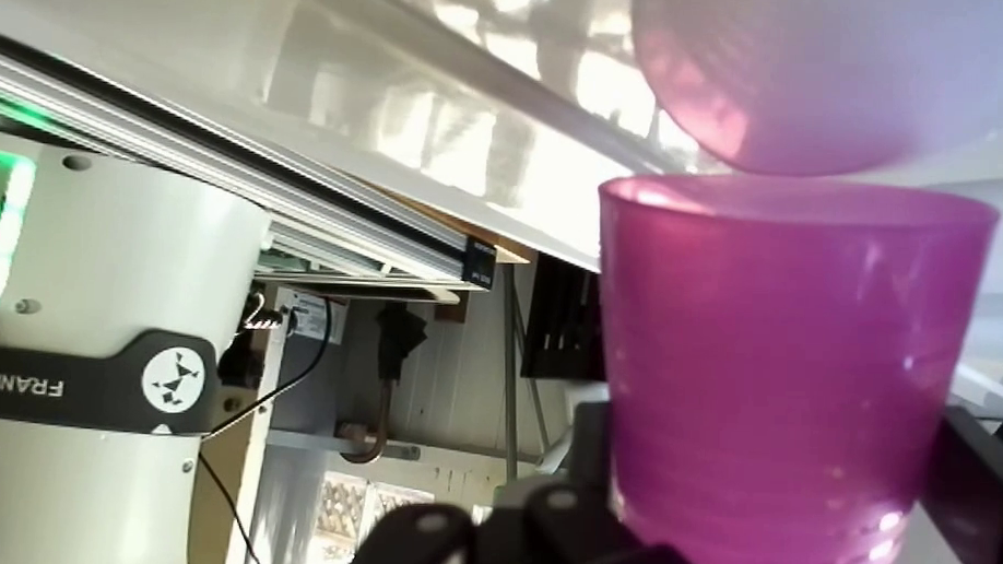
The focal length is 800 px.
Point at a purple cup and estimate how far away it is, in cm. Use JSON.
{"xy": [790, 284], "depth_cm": 12.2}
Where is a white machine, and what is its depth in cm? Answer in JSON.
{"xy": [91, 251], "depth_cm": 42.2}
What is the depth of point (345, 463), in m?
2.183
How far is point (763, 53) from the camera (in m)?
0.136
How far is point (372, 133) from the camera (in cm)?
19.6
